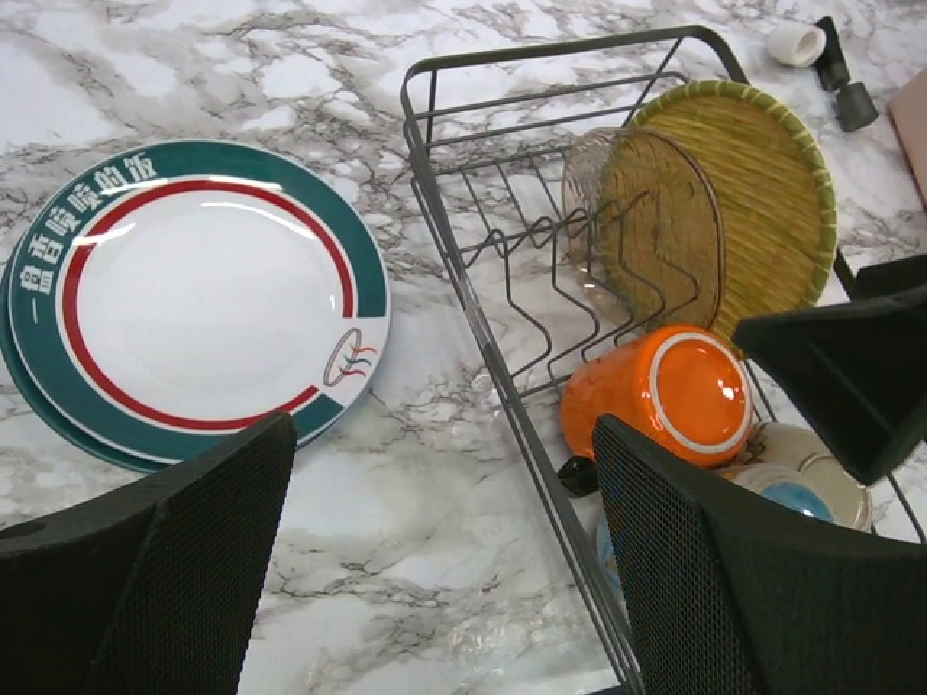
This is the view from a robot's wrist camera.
<question>how far is the rack at (551, 52) away from the gripper tips
A rough figure will do. Reply in plain English.</question>
<answer>From the fingertips, the distance to the rack at (551, 52) comes to 297 millimeters.</answer>
<question>What's the approach distance from the fingertips to the green-rimmed white plate at (189, 296)? A rough figure will do. Reply in plain English.</question>
<answer>Depth-wise, along the approach, the green-rimmed white plate at (189, 296) lies in front of the fingers by 160 millimeters.</answer>
<question>Which side of the fingers is the green-rimmed white plate at (189, 296) on, and how far over? A rough figure will do. Reply in plain English.</question>
<answer>The lateral offset of the green-rimmed white plate at (189, 296) from the gripper fingertips is 159 millimeters left.</answer>
